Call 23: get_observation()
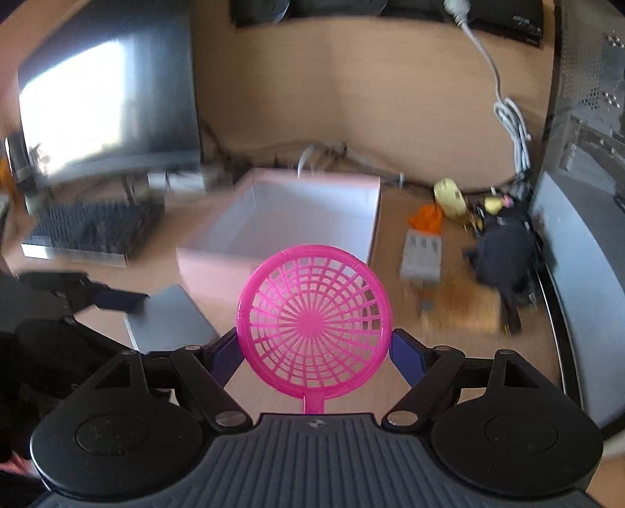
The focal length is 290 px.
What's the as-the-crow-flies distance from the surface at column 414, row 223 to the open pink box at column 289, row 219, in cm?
18.6cm.
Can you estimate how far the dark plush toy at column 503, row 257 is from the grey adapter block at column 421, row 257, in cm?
10.3cm.
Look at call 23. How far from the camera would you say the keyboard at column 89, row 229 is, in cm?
41.3cm.
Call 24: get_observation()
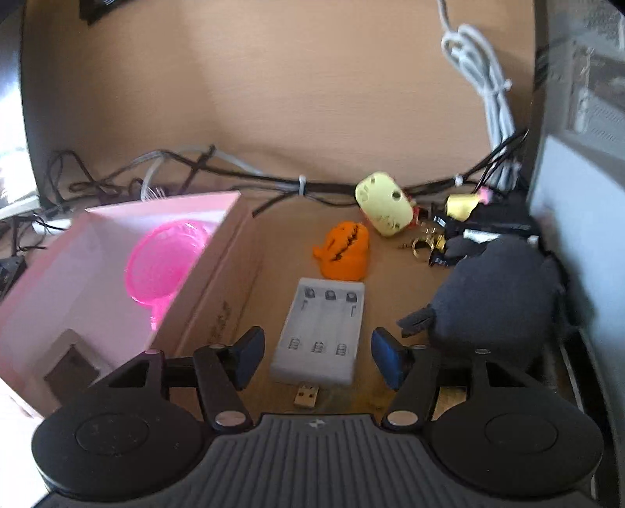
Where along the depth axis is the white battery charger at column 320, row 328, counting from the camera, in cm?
17.4cm.
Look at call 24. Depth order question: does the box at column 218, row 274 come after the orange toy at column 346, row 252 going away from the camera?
No.
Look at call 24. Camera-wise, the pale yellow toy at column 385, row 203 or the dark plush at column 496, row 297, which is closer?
The dark plush.
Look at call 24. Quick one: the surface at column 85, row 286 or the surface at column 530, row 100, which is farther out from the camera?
The surface at column 85, row 286.
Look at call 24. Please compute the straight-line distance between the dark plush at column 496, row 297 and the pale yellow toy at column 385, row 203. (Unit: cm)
15.0cm.
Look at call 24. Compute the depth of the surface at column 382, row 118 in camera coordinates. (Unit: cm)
25.9cm.
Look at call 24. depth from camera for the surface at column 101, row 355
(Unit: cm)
17.5cm.
